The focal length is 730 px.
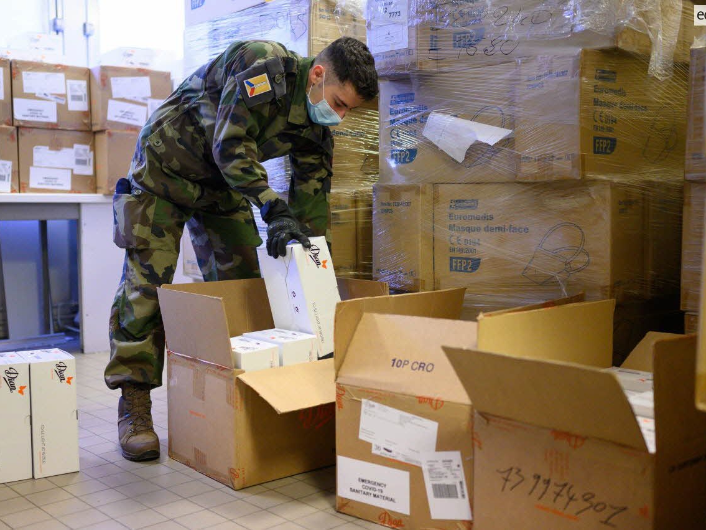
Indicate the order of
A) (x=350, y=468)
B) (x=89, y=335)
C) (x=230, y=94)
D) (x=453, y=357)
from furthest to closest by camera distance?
(x=89, y=335) > (x=230, y=94) > (x=350, y=468) > (x=453, y=357)

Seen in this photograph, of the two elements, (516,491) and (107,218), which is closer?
(516,491)

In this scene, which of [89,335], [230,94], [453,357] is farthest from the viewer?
[89,335]

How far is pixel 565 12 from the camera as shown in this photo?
6.36ft

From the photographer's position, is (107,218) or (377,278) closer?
(377,278)

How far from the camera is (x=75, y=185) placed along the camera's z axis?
12.5 ft

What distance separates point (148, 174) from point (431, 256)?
90cm

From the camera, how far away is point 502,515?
142 centimetres

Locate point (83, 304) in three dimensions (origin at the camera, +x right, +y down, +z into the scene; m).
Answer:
(-1.40, 0.21, 3.77)

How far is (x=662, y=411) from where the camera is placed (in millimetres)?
1238

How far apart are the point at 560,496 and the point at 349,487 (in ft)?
1.86

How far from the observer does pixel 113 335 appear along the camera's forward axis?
2.26 meters

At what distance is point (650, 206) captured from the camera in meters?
2.08

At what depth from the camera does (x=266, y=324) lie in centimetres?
245

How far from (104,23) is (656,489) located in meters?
4.56

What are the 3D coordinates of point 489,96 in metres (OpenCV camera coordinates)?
(0.39, -0.48, 2.08)

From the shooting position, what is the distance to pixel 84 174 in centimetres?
384

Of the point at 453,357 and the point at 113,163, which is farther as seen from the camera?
the point at 113,163

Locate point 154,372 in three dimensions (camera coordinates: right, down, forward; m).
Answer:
(-0.62, 0.33, 2.28)

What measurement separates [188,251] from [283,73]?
135 cm

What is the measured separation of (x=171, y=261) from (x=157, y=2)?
3.35 meters

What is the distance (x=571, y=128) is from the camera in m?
1.90

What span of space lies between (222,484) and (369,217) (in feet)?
3.60
